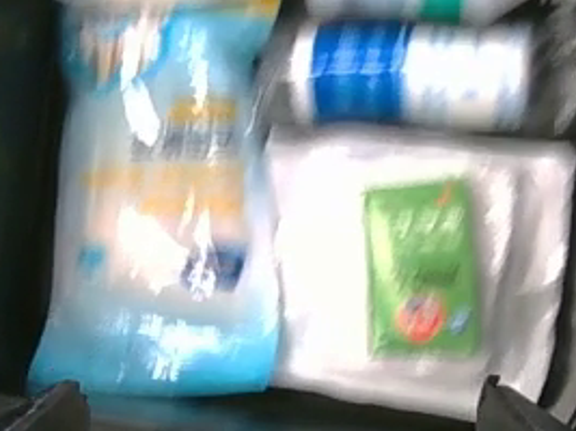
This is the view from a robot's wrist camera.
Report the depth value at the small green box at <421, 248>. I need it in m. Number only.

0.279

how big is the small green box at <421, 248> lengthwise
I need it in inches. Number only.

2.2

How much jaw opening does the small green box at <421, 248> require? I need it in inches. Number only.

1.4

